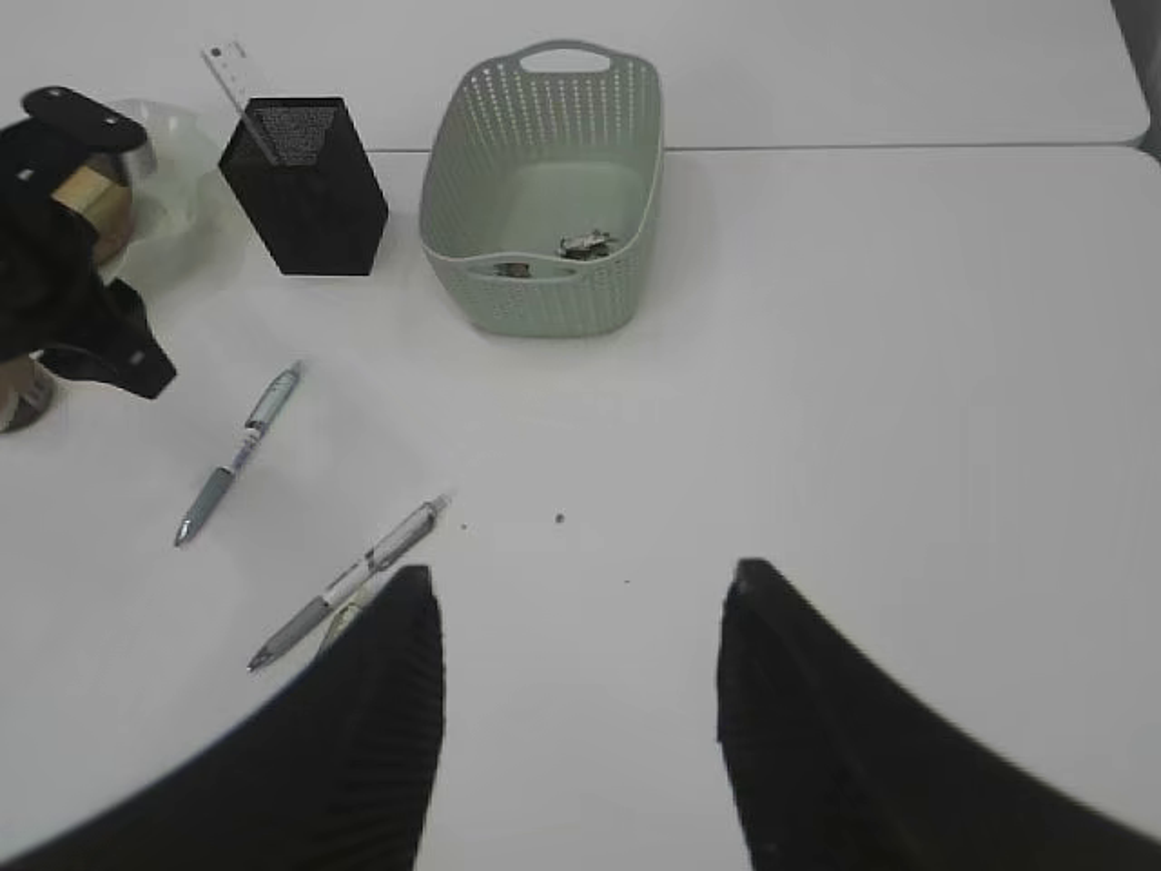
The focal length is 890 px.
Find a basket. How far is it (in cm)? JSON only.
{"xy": [546, 158], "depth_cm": 72.4}
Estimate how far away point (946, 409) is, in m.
0.558
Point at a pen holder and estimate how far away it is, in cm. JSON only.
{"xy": [296, 167], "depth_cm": 59.7}
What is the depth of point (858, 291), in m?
0.618
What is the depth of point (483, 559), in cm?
54.1
